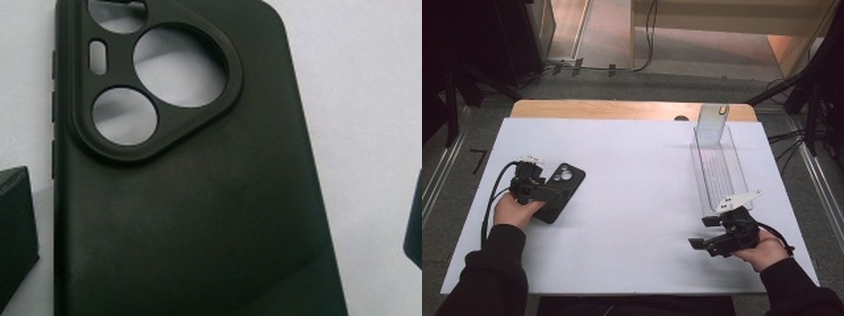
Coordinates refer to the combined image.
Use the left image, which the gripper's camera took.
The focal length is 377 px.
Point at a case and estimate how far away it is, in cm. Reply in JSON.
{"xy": [186, 253], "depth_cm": 9.8}
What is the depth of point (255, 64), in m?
0.12
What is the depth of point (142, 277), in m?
0.09
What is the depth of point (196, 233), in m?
0.10
